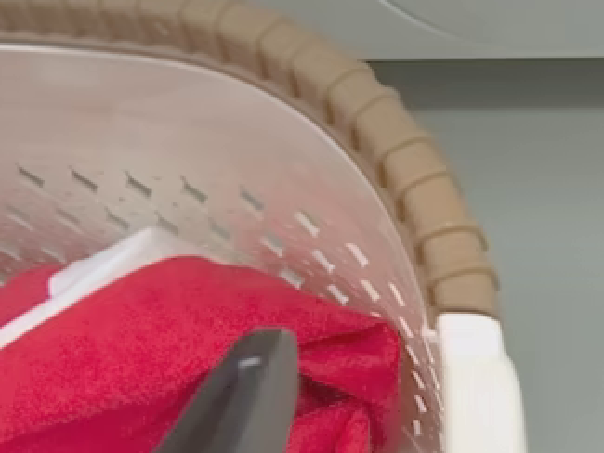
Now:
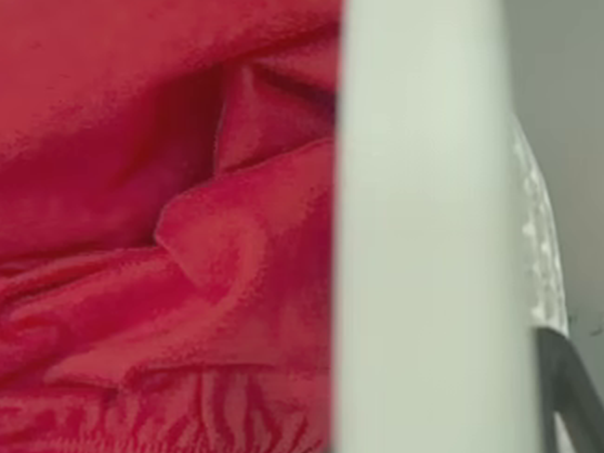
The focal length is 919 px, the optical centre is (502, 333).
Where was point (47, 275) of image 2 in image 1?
moved
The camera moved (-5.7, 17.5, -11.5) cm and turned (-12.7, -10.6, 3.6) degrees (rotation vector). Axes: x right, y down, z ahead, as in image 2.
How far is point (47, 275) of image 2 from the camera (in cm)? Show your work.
Match in image 1: it moved, so can't triangulate
Estimated depth ≈ 15.0 cm
